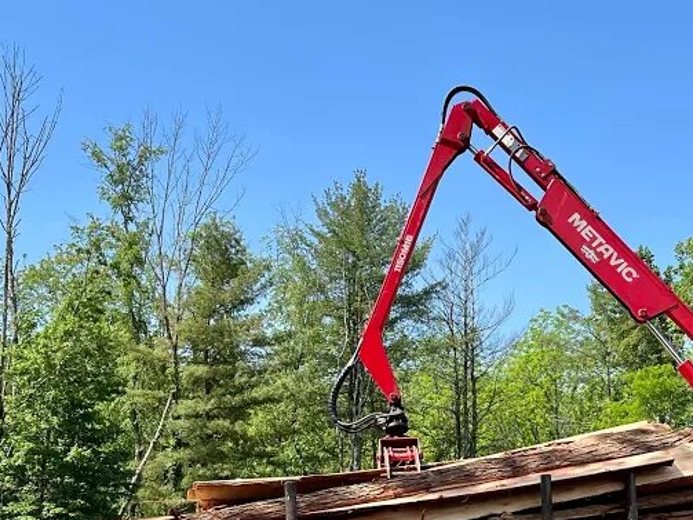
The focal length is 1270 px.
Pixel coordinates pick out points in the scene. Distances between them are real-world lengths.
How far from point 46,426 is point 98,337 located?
10.7ft

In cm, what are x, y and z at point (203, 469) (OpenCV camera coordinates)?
(-366, 539, 3279)

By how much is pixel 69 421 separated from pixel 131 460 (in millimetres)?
2469

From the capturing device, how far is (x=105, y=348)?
1228 inches

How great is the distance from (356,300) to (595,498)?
28.5 meters

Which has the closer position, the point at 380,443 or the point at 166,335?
the point at 380,443

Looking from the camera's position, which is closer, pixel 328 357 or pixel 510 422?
pixel 328 357

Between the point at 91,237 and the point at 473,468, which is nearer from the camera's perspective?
the point at 473,468

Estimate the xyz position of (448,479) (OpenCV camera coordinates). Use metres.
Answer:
(0.71, 1.51, 8.67)

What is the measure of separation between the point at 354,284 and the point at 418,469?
27.9 meters

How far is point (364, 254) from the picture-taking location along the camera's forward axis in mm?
37169

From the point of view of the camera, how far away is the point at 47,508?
27.5 meters

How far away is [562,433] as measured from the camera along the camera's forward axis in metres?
49.6

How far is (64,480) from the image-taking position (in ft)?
92.3

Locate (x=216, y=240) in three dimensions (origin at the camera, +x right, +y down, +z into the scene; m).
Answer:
(-3.52, -0.52, 35.18)

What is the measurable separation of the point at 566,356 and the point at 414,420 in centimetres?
1031

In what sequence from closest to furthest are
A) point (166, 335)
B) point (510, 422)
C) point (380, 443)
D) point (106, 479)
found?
1. point (380, 443)
2. point (106, 479)
3. point (166, 335)
4. point (510, 422)

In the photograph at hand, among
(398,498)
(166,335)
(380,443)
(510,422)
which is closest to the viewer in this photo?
(398,498)

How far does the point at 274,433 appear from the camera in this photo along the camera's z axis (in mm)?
34220

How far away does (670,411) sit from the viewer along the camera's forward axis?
40.4 meters

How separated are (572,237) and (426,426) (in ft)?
108

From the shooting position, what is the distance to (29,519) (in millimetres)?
27024

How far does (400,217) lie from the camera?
1472 inches
